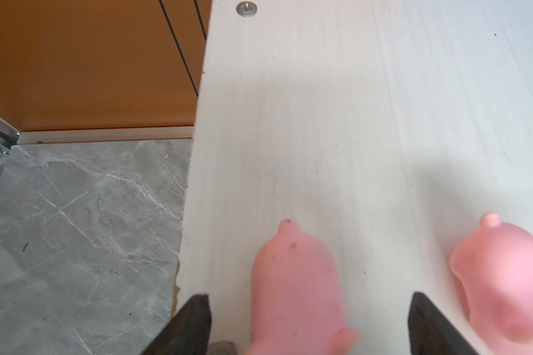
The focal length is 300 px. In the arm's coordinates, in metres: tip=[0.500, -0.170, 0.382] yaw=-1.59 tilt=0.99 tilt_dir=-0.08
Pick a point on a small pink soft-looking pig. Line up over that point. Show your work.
Small pink soft-looking pig: at (305, 339)
Spot straight below the gripper: (305, 312)
Offset right in the image ≈ -0.001 m
Offset up in the image ≈ -0.006 m
Image right, in the arm's axes = (cos(yaw), sin(yaw)) = (cos(-1.59), sin(-1.59)) = (-0.019, -1.000)
Image up, in the arm's axes = (-sin(yaw), cos(yaw)) = (1.000, -0.019)
Move = offset right · image right + offset up · image up = -0.001 · (-0.019, -1.000) + (-0.006) · (1.000, -0.019) = (-0.006, 0.001) m
Target = tip + move = (0.500, -0.170) + (-0.006, 0.001) = (0.494, -0.169) m
Length of the move = √((-0.006)² + 0.001²) = 0.006 m
Lined up to begin with (within 0.02 m)? 0.006 < 0.02, so yes
